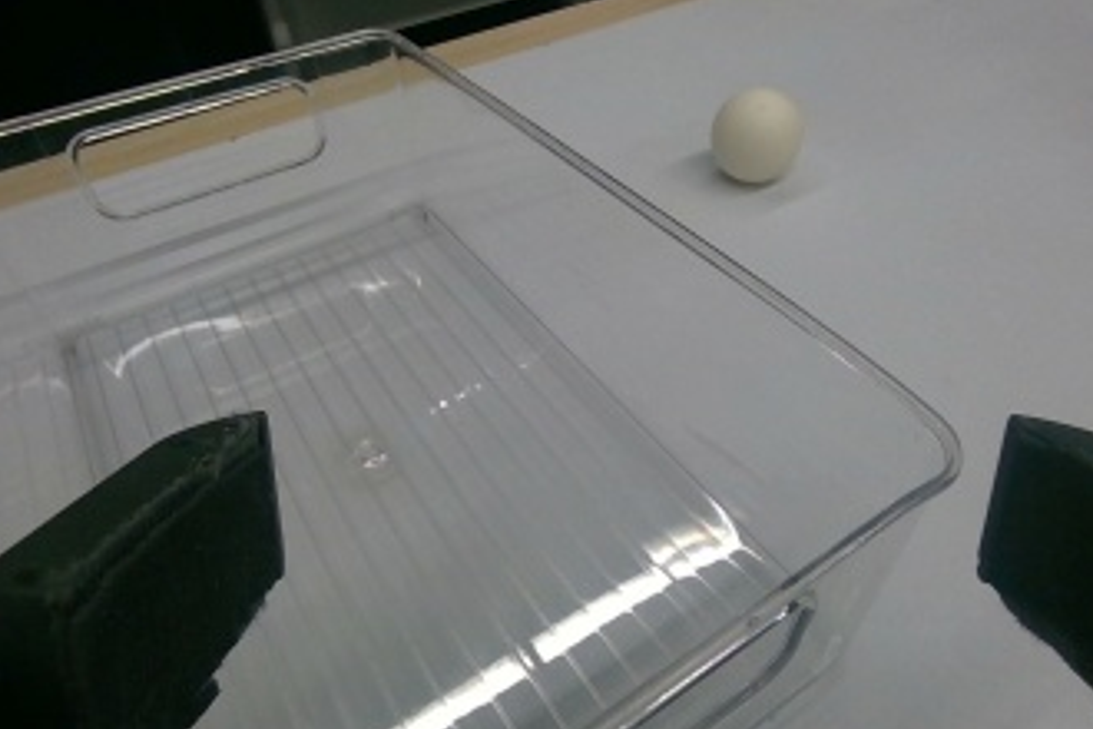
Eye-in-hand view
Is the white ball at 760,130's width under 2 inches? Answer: Yes
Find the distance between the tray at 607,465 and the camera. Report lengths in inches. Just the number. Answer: 8.9
